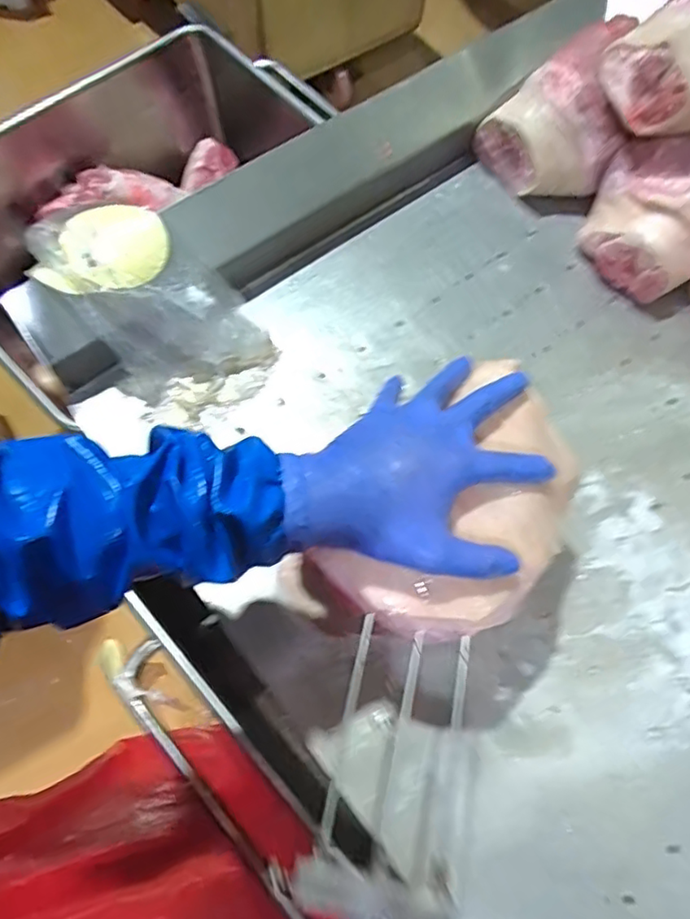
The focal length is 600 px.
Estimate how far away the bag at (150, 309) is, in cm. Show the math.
Endpoints: (63, 213), (222, 404)
True size ≈ 25.5 cm
Apparent size = sqrt((222 - 63)^2 + (404 - 213)^2) = 249 px
Depth = focal length * true size / apparent size = 600 * 25.5 / 249 = 61.4 cm
